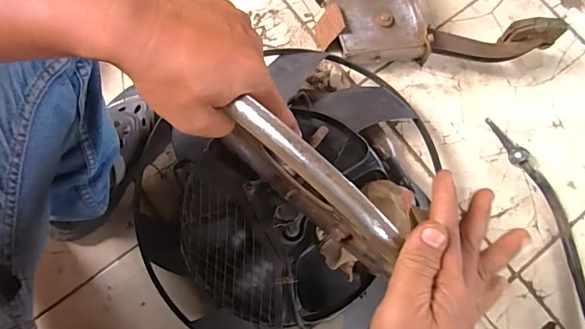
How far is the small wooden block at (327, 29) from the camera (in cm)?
75.0
